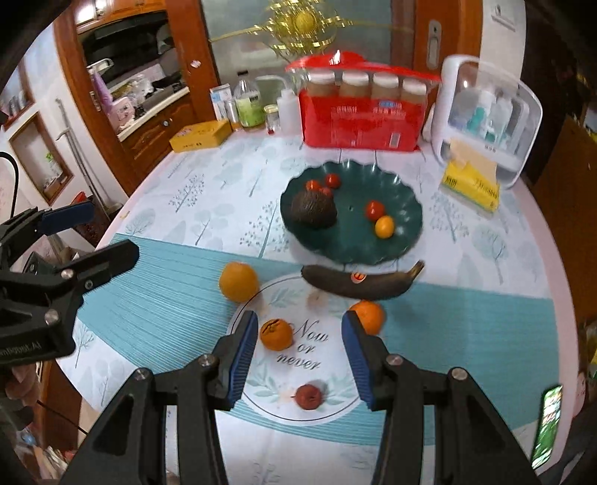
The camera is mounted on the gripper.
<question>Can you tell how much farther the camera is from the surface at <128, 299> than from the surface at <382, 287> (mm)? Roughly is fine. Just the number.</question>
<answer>54</answer>
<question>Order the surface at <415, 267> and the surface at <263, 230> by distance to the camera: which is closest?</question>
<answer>surface at <415, 267></answer>
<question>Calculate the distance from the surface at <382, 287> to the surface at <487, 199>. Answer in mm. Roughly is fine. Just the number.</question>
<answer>311</answer>
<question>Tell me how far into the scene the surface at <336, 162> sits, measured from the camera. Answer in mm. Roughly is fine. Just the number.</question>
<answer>425</answer>
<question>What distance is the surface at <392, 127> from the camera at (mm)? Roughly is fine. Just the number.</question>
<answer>416</answer>
